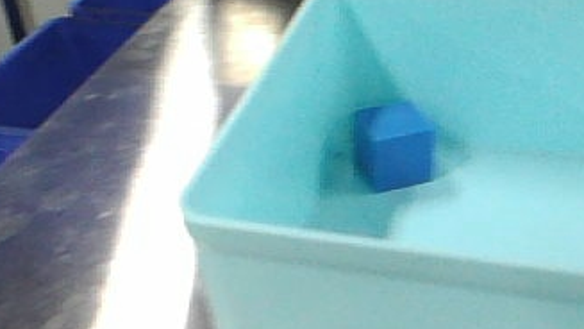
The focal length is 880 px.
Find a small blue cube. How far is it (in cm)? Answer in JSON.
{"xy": [392, 133], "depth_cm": 47.1}
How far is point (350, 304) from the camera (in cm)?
31.5
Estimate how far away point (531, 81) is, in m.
0.489
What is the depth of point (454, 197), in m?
0.479
